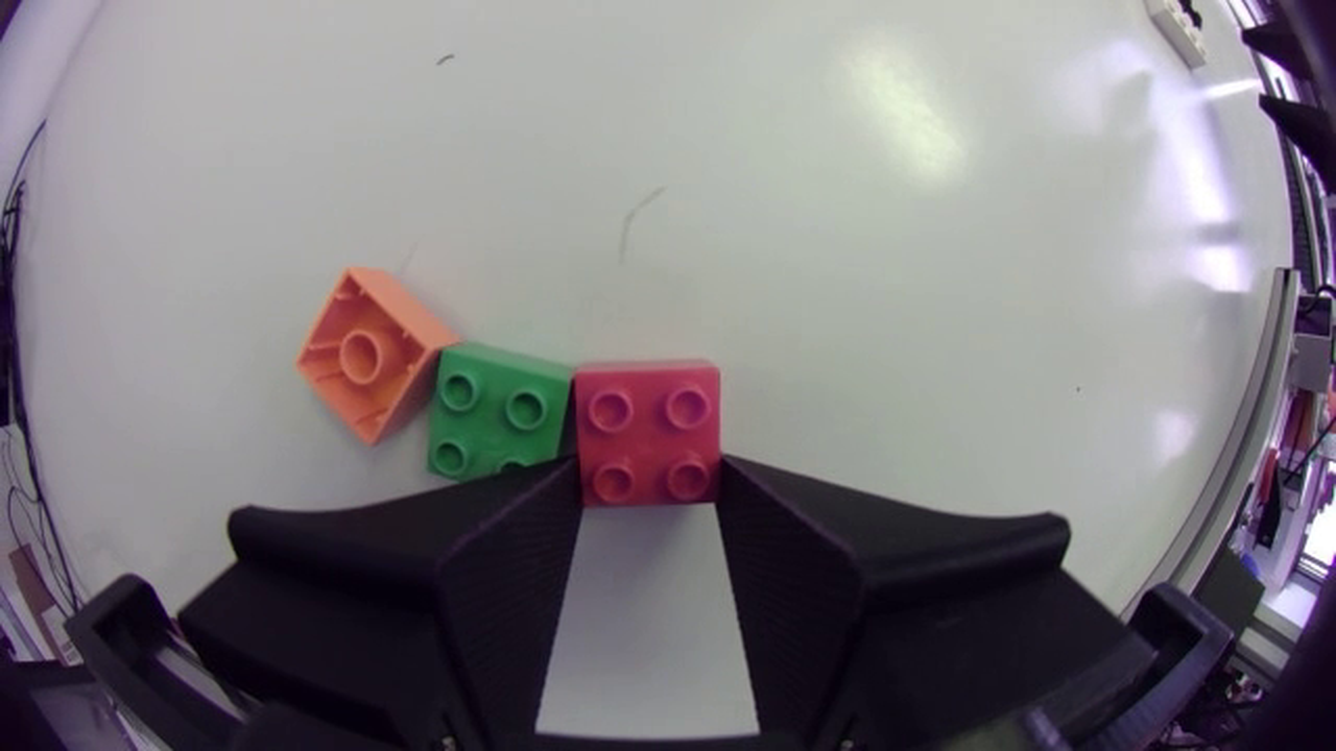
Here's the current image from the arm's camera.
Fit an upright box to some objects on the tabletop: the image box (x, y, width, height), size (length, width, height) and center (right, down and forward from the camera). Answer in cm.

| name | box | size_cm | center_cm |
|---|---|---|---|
| orange toy brick | [296, 267, 163, 177] | [3.7, 3.7, 2.4] | [-7.4, -0.5, 10.7] |

